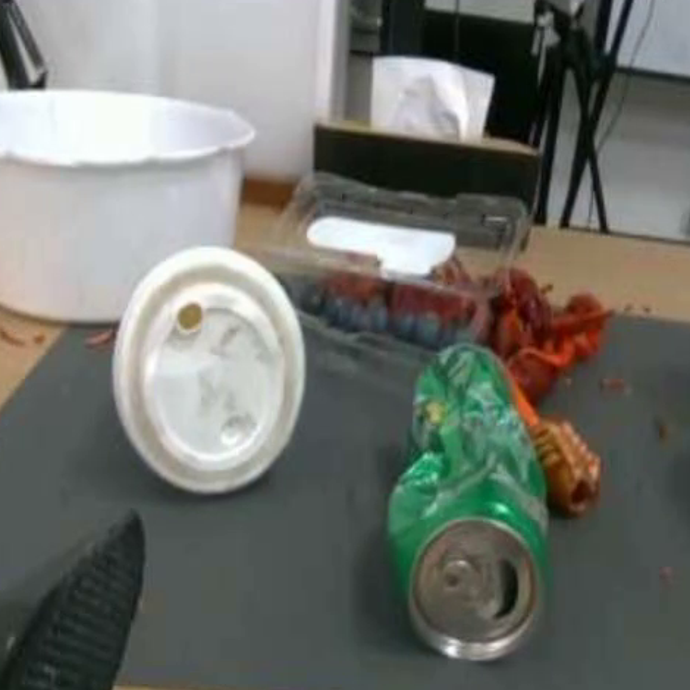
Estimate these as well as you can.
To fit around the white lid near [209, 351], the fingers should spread 9.0 cm.
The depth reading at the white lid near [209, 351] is 33.6 cm.
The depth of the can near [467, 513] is 27.3 cm.
